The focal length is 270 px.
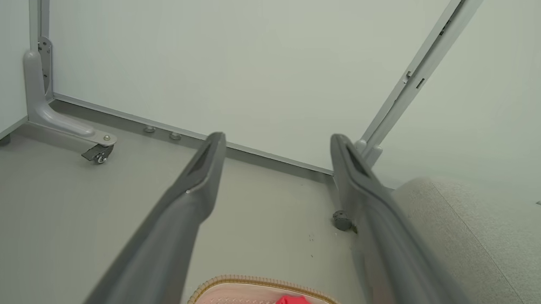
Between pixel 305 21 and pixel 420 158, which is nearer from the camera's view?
pixel 305 21

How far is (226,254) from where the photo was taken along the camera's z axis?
65.1 cm

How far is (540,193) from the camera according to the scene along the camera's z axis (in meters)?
1.131

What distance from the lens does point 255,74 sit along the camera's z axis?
0.728m

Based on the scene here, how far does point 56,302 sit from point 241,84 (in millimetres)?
613

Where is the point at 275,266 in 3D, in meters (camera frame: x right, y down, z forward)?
(0.015, 0.282, 0.678)

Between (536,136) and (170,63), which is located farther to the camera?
(536,136)

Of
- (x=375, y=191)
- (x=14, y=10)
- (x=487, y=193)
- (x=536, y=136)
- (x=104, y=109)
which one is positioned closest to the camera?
(x=375, y=191)

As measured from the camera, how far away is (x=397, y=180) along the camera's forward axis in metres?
1.013

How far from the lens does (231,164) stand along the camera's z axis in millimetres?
900

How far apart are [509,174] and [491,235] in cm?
77.2

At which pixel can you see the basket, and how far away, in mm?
(226, 291), 467 mm

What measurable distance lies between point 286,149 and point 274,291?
48.5cm

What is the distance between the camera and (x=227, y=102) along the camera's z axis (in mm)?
775

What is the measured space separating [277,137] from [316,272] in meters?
0.403

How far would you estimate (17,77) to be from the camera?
54.0cm

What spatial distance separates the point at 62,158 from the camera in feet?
2.202

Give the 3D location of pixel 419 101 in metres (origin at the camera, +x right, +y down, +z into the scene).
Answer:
(0.475, -0.160, 0.814)
